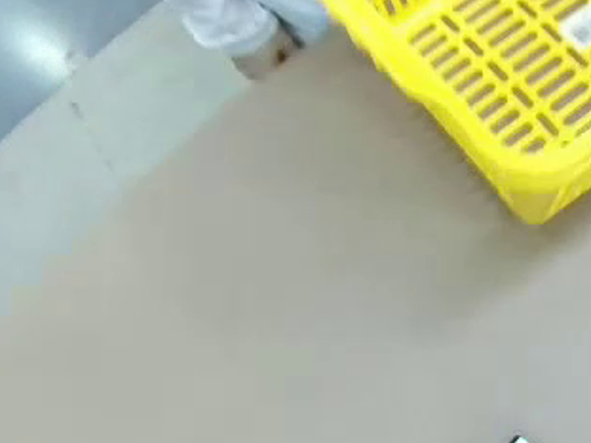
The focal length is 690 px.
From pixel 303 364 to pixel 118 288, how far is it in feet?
0.546

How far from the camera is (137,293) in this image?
528 mm

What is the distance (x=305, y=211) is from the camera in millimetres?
504

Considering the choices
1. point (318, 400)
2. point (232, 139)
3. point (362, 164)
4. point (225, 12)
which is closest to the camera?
point (318, 400)

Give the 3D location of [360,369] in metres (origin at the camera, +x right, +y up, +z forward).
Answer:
(0.044, -0.100, 0.458)

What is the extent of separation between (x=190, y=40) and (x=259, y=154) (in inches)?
51.65

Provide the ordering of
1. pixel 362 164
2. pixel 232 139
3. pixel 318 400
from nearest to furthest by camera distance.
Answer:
pixel 318 400 < pixel 362 164 < pixel 232 139

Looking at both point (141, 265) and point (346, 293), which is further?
point (141, 265)

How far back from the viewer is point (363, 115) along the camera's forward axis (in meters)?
0.512

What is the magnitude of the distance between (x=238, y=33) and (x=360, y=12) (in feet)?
1.442

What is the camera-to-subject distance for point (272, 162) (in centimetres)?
52.4

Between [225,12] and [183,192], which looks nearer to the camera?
[183,192]

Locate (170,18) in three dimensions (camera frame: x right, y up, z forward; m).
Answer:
(-0.336, 0.556, 1.797)

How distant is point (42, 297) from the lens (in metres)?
0.557

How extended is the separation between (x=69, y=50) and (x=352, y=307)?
1661 millimetres

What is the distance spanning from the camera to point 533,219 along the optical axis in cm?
42.8

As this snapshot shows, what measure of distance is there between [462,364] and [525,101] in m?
0.194

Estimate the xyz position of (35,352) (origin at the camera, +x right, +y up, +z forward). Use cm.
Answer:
(-22.0, -10.5, 54.5)

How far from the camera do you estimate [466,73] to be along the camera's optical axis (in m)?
0.487

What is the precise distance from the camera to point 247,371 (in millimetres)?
482

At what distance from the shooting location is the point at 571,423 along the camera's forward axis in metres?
0.406

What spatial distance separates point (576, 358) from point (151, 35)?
160.9 cm
